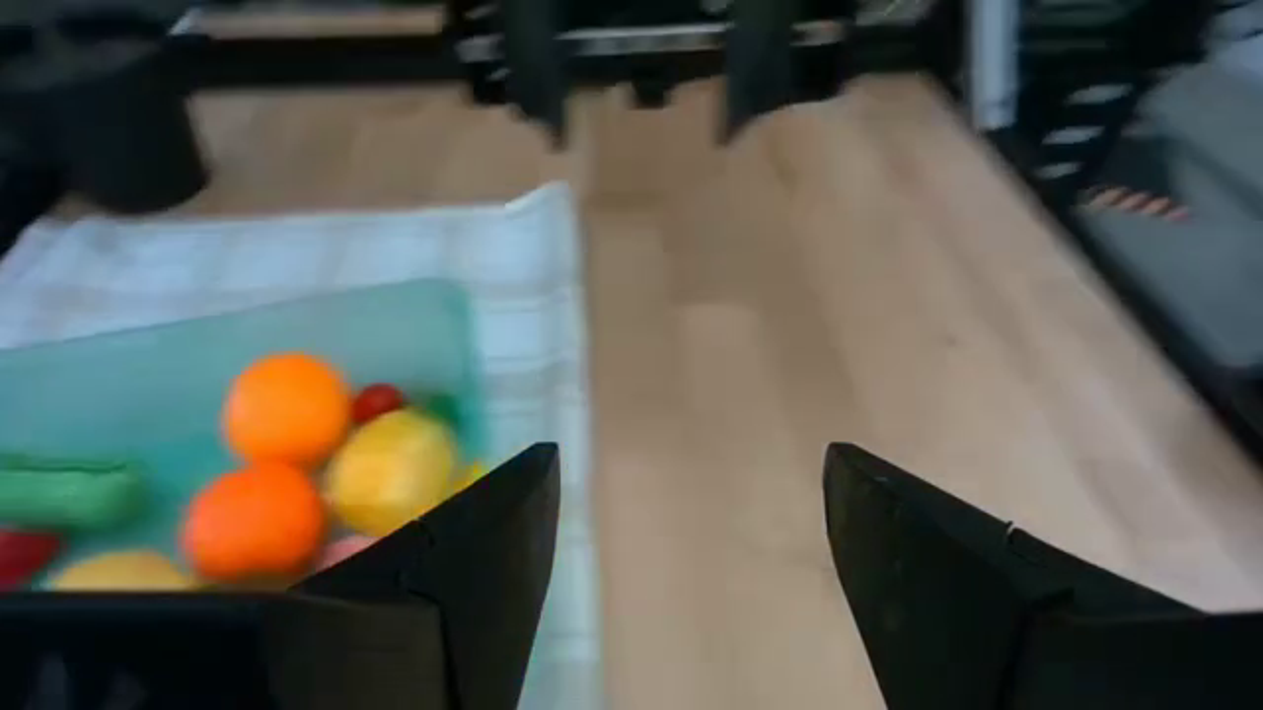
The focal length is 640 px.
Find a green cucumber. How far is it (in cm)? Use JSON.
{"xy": [60, 490], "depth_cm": 26.7}
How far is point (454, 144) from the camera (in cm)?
51.4
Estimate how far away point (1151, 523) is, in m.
0.301
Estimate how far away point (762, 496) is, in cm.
30.8
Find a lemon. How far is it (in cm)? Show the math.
Pixel: (391, 470)
Edges: (329, 506), (452, 432)
Apparent span = √((452 − 329)² + (506 − 432)²) = 144 px
Actual span ≈ 5.8 cm
Depth = focal length × actual span ÷ apparent span = 640 × 5.8 ÷ 144 = 25.8 cm
